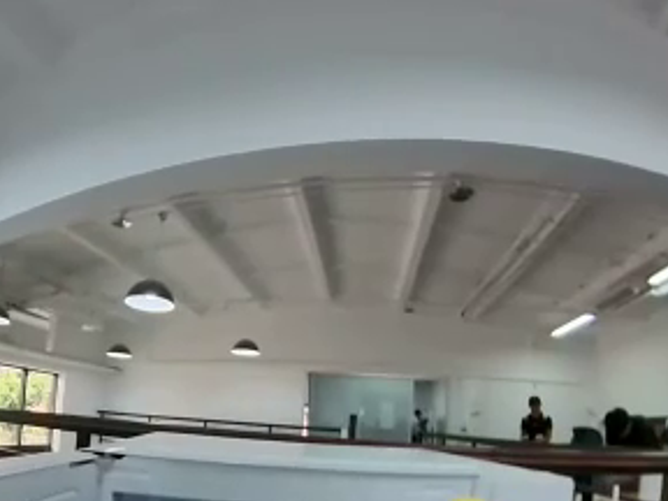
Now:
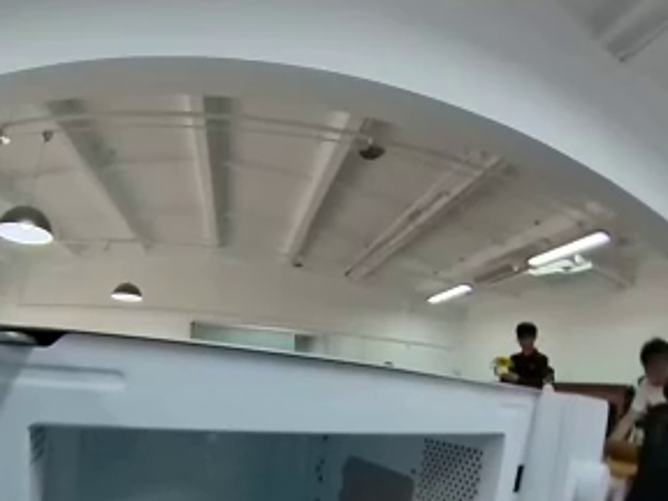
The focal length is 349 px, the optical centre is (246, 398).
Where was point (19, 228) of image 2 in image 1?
[145, 299]
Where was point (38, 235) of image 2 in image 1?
[161, 304]
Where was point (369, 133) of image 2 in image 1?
[456, 177]
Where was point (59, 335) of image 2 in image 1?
[126, 456]
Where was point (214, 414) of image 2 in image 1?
[193, 492]
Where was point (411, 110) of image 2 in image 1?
[479, 157]
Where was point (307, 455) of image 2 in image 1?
out of view
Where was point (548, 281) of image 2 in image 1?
out of view
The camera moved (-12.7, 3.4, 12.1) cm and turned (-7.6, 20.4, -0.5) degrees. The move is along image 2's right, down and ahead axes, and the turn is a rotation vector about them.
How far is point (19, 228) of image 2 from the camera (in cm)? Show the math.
In image 1: (145, 299)
Lens distortion: too large to triangulate
Estimated depth ≈ 230.0 cm
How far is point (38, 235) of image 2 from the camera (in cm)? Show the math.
In image 1: (161, 304)
Lens distortion: too large to triangulate
Estimated depth ≈ 241.9 cm
